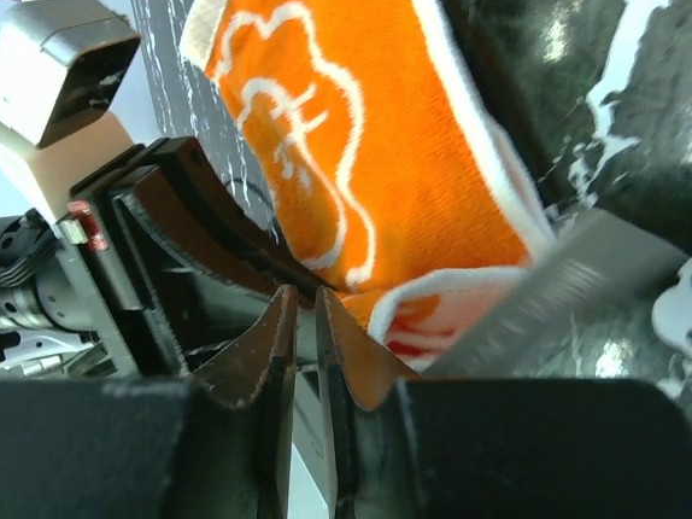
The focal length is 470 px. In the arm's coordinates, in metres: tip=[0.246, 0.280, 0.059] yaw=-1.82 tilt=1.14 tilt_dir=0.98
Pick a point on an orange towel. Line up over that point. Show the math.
Orange towel: at (406, 199)
Going straight down, the gripper lands at: (394, 267)
Offset right in the image ≈ 0.000 m
Offset up in the image ≈ 0.025 m
Image right, in the arm's axes = (cos(yaw), sin(yaw)) = (cos(-1.82), sin(-1.82)) = (-0.247, -0.969)
Image up, in the arm's axes = (-sin(yaw), cos(yaw)) = (0.969, -0.247)
Move = offset right · image right + offset up · image up = 0.000 · (-0.247, -0.969) + 0.025 · (0.969, -0.247) = (0.024, -0.006) m
Goal = tip + move = (0.246, 0.280) + (0.024, -0.006) = (0.270, 0.274) m
Length of the move = √(0.024² + (-0.006)²) = 0.025 m
Lined up before the move (within 0.02 m)? 0.025 ≥ 0.02, so no
